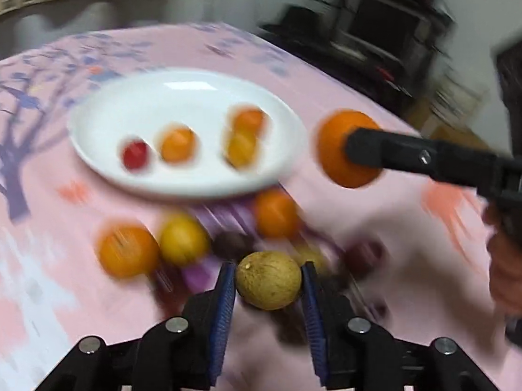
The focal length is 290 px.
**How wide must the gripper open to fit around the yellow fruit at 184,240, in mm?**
about 34 mm

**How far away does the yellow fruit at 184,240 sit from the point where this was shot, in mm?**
about 183 mm

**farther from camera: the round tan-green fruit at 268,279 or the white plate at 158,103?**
the white plate

